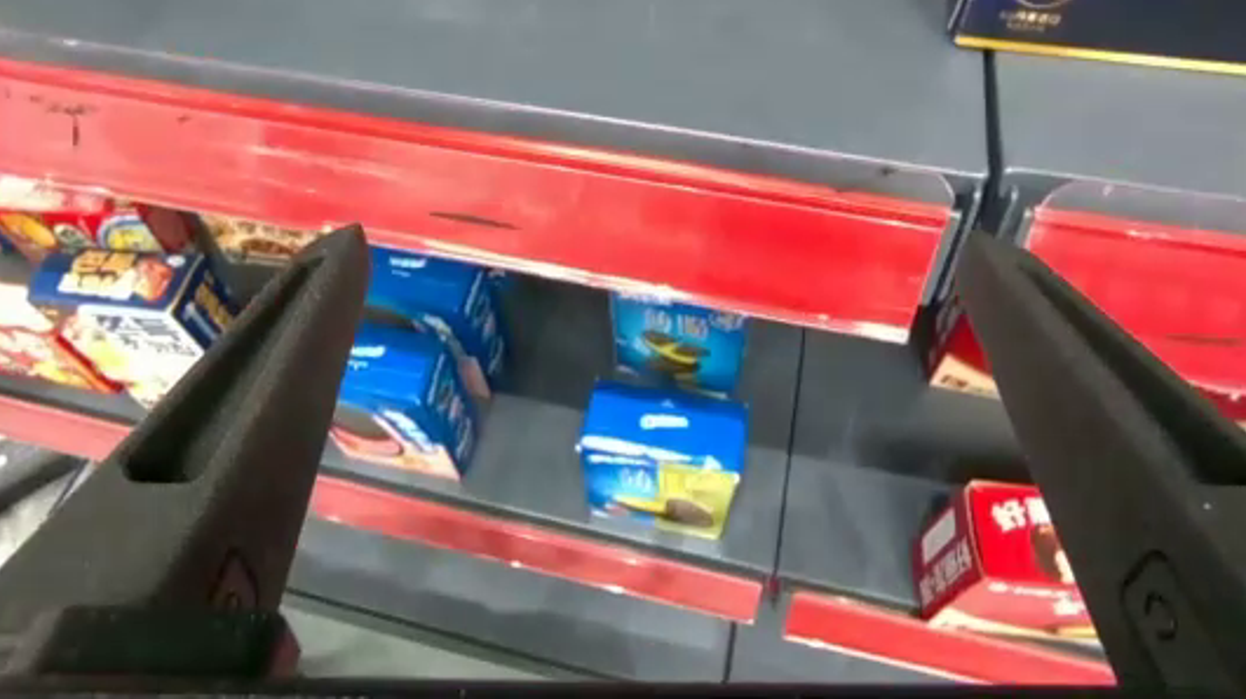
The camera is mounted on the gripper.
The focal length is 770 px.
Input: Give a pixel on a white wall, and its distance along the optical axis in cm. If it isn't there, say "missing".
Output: missing
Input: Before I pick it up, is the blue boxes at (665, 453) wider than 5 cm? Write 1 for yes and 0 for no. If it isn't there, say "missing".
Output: 1
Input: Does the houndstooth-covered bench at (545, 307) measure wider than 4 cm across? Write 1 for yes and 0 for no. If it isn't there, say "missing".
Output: missing
